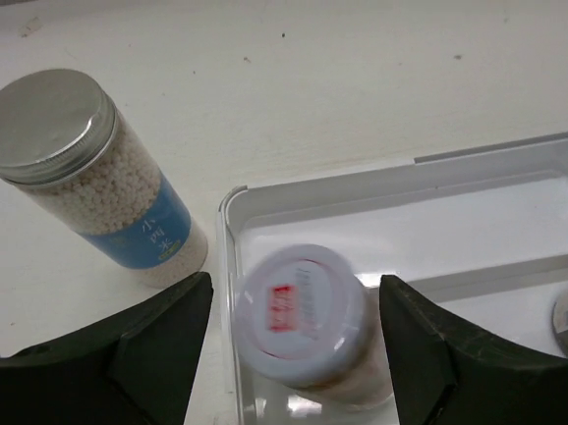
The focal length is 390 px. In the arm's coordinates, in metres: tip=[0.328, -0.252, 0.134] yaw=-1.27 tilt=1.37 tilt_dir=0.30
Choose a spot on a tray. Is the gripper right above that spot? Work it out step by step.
Tray: at (492, 228)
Going straight down, the gripper lands at: (293, 282)
Gap right in the picture ≈ 0.139 m
Gap up in the picture ≈ 0.085 m
Picture right, in the arm's axes = (cos(yaw), sin(yaw)) = (cos(-1.27), sin(-1.27)) = (0.296, -0.955)
Picture up, in the arm's axes = (-sin(yaw), cos(yaw)) = (0.955, 0.296)
Move = gap right × picture right + gap up × picture up = 0.139 × (0.296, -0.955) + 0.085 × (0.955, 0.296) = (0.122, -0.108) m
Target = tip + move = (0.328, -0.252) + (0.122, -0.108) = (0.450, -0.360) m
Length of the move = √(0.122² + (-0.108)²) = 0.163 m
Lined up (within 0.02 m)? 0.163 ≥ 0.02, so no
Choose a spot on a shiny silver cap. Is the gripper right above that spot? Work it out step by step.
Shiny silver cap: at (57, 115)
Going straight down, the gripper lands at: (293, 282)
Gap right in the picture ≈ -0.101 m
Gap up in the picture ≈ 0.069 m
Picture right, in the arm's axes = (cos(yaw), sin(yaw)) = (cos(-1.27), sin(-1.27)) = (0.296, -0.955)
Picture up, in the arm's axes = (-sin(yaw), cos(yaw)) = (0.955, 0.296)
Move = gap right × picture right + gap up × picture up = -0.101 × (0.296, -0.955) + 0.069 × (0.955, 0.296) = (0.036, 0.117) m
Target = tip + move = (0.328, -0.252) + (0.036, 0.117) = (0.364, -0.135) m
Length of the move = √(0.036² + 0.117²) = 0.122 m
Lined up (within 0.02 m)? 0.122 ≥ 0.02, so no
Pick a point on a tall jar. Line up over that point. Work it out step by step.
Tall jar: at (71, 151)
Going straight down, the gripper lands at: (293, 282)
Gap right in the picture ≈ -0.091 m
Gap up in the picture ≈ 0.050 m
Picture right, in the arm's axes = (cos(yaw), sin(yaw)) = (cos(-1.27), sin(-1.27)) = (0.296, -0.955)
Picture up, in the arm's axes = (-sin(yaw), cos(yaw)) = (0.955, 0.296)
Move = gap right × picture right + gap up × picture up = -0.091 × (0.296, -0.955) + 0.050 × (0.955, 0.296) = (0.021, 0.102) m
Target = tip + move = (0.328, -0.252) + (0.021, 0.102) = (0.349, -0.150) m
Length of the move = √(0.021² + 0.102²) = 0.104 m
Lined up before the move (within 0.02 m)? 0.104 ≥ 0.02, so no
